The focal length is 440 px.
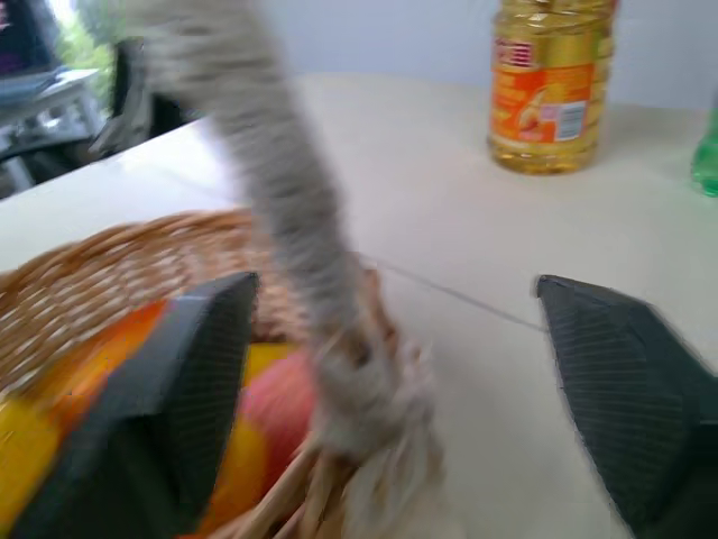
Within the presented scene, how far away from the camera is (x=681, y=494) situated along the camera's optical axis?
61 mm

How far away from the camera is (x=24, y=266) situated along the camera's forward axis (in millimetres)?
215

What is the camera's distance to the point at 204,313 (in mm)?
73

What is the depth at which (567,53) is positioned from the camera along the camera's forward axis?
1.122ft

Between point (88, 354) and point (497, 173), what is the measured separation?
0.350 meters

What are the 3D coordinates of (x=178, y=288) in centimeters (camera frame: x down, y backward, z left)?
(1.0, -24.0, 9.4)

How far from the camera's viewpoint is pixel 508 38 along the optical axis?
345mm

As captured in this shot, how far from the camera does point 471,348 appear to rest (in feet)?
0.801

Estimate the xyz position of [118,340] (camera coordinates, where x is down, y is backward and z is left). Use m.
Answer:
(0.034, -0.207, 0.111)

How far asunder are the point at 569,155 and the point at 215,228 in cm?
30.7

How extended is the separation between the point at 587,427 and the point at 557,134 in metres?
0.349

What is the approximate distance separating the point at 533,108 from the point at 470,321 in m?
0.211

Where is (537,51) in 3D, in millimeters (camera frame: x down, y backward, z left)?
(-170, -343, -145)

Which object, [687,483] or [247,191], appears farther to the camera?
[247,191]

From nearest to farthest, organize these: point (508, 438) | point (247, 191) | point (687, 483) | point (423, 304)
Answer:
1. point (687, 483)
2. point (247, 191)
3. point (508, 438)
4. point (423, 304)

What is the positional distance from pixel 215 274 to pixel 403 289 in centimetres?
12.1

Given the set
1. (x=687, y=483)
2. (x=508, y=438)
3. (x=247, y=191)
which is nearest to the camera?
(x=687, y=483)

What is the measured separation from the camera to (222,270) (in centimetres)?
23.7

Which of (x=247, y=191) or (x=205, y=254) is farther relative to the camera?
(x=205, y=254)

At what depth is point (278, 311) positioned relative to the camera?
0.770 ft

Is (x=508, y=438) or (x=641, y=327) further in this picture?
(x=508, y=438)

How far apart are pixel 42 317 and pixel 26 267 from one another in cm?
2.6

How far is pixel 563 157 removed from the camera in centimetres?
38.0
